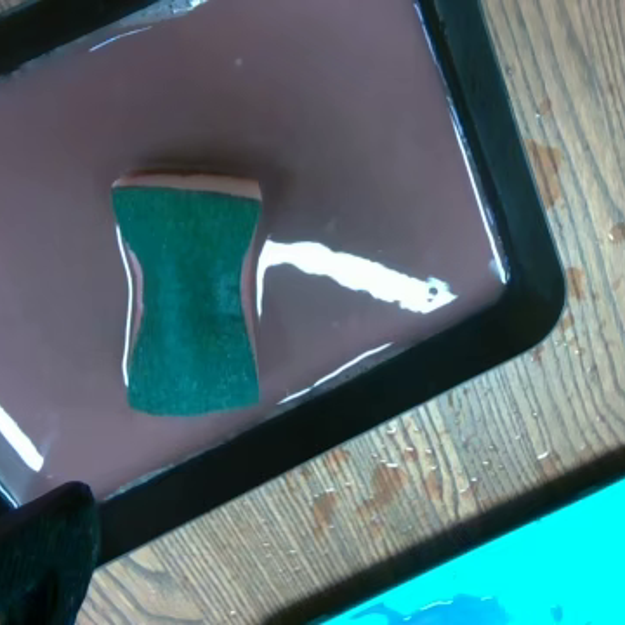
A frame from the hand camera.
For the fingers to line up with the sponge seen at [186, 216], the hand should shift 6.6 centimetres to the left.
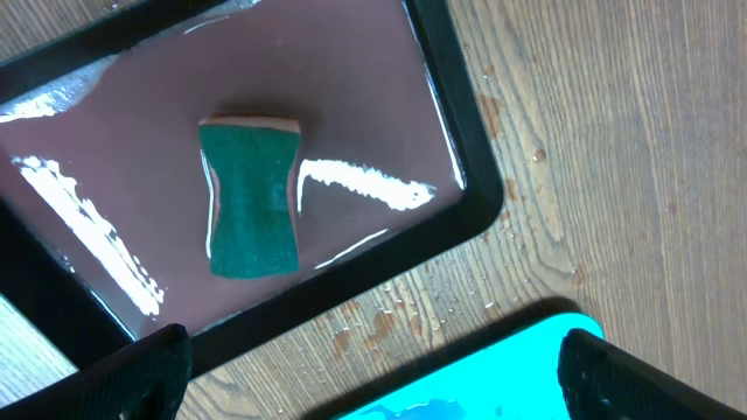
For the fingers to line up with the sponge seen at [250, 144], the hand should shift 6.6 centimetres to the left.
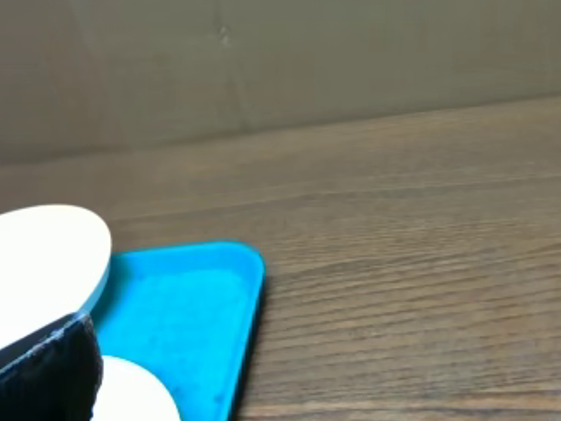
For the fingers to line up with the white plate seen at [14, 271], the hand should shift 27.7 centimetres to the left.
